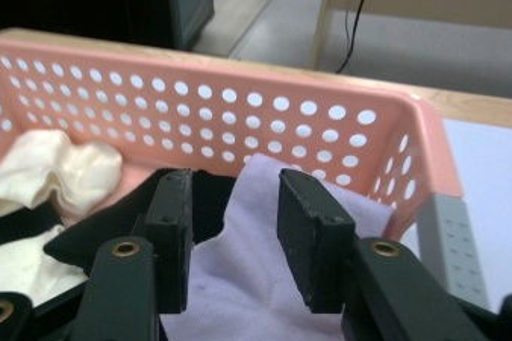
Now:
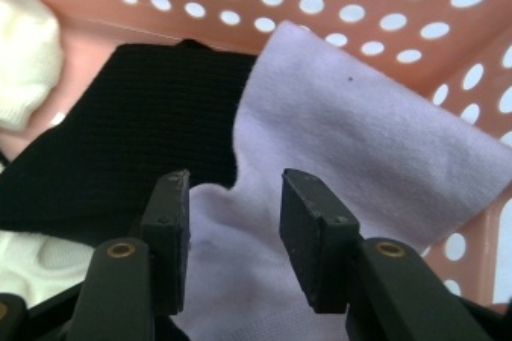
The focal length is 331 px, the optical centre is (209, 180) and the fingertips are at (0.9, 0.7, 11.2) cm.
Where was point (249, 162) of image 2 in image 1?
[233, 229]
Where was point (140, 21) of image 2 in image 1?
[172, 160]
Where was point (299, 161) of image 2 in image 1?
[268, 234]
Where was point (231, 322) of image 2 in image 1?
out of view
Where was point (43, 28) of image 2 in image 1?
[112, 159]
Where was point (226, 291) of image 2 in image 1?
[213, 320]
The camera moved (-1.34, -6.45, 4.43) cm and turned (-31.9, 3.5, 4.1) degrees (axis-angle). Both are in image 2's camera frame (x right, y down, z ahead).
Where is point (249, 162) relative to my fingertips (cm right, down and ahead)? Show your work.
In image 1: (233, 229)
Lens distortion: small
Corrected for the turn = (233, 229) rotated by (31.9, -3.5, -4.1) degrees = (210, 35)
Parallax in y = 35 - 162 = -127 px
Pixels from centre = 35 - 180 = -145 px
Depth = (focal length * move down - pixels from centre * move ahead) / parallax = (331 * (-6.45) - (-145) * 4.43) / (-127) = (-2134.95 - (-642.35)) / (-127) = -1492.6 / (-127) = 11.8 cm
Right of the camera = (x - centre x) * depth / focal length = (249 - 209) * 11.8 / 331 = 1.4 cm
Down from the camera = (y - centre y) * depth / focal length = (162 - 180) * 11.8 / 331 = -0.6 cm
From the fingertips = (right, down, depth) - fingertips = (1.4, -0.6, 11.8) - (0.9, 0.7, 11.2) = (0.5, -1.3, 0.6) cm
Between the fingers? maybe
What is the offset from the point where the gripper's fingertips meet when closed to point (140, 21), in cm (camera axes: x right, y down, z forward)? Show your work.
In image 1: (172, 160)
Lens distortion: small
Corrected for the turn = (172, 160) rotated by (31.9, -3.5, -4.1) degrees = (131, -52)
Parallax in y = -52 - 21 = -73 px
Pixels from centre = -52 - 180 = -232 px
Depth = (focal length * move down - pixels from centre * move ahead) / parallax = (331 * (-6.45) - (-232) * 4.43) / (-73) = (-2134.95 - (-1027.76)) / (-73) = -1107.19 / (-73) = 15.2 cm
Right of the camera = (x - centre x) * depth / focal length = (140 - 209) * 15.2 / 331 = -3.2 cm
Down from the camera = (y - centre y) * depth / focal length = (21 - 180) * 15.2 / 331 = -7.3 cm
From the fingertips = (right, down, depth) - fingertips = (-3.2, -7.3, 15.2) - (0.9, 0.7, 11.2) = (-4.1, -8.0, 4.0) cm
Between the fingers? no
